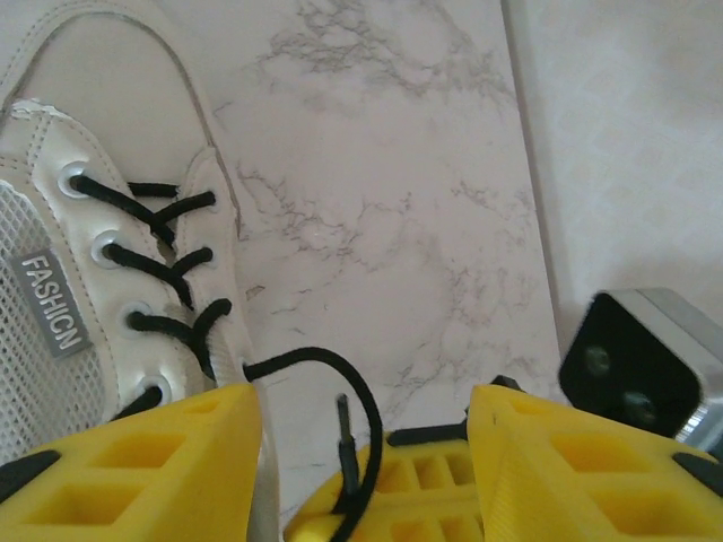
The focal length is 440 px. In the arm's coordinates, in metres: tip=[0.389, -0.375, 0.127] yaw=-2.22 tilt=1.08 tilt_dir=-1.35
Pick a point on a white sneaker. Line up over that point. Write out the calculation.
White sneaker: at (121, 296)
Where the gripper would land: (137, 387)
Gap right in the image ≈ -0.032 m
Gap up in the image ≈ 0.024 m
Image right, in the arm's axes = (cos(yaw), sin(yaw)) = (cos(-2.22), sin(-2.22)) = (-0.605, -0.797)
Image up, in the arm's axes = (-sin(yaw), cos(yaw)) = (0.797, -0.605)
Move = gap right × image right + gap up × image up = -0.032 × (-0.605, -0.797) + 0.024 × (0.797, -0.605) = (0.038, 0.011) m
New position = tip + move = (0.389, -0.375) + (0.038, 0.011) = (0.427, -0.364) m
Length of the move = √(0.038² + 0.011²) = 0.040 m
Lined up before the move (within 0.02 m)? 0.040 ≥ 0.02, so no
